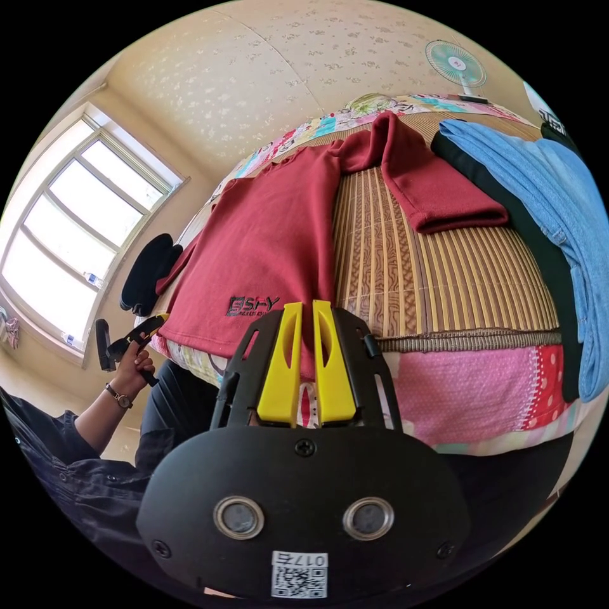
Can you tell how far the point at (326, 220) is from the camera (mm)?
Roughly 258 mm from the viewpoint.
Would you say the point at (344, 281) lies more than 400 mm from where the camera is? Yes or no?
no
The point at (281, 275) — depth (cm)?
Its depth is about 24.6 cm.
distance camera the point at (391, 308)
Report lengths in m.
0.158 m, roughly.
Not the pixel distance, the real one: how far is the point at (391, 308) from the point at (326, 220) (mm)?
I'd say 178 mm.
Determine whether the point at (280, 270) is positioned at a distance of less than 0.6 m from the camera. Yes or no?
yes
